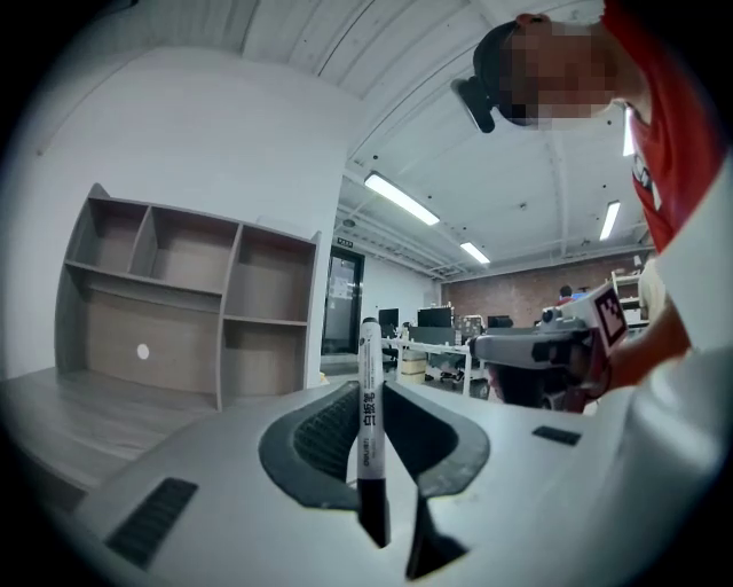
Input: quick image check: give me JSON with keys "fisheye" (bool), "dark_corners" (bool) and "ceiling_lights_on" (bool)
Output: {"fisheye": true, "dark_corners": true, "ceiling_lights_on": true}
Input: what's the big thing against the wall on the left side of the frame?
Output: It's an empty grey wooden shelf unit with several open compartments.
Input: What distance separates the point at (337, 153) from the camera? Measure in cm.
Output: About 83.4cm.
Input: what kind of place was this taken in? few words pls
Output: An indoor office or workshop space
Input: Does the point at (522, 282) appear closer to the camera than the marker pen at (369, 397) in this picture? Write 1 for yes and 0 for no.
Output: 0
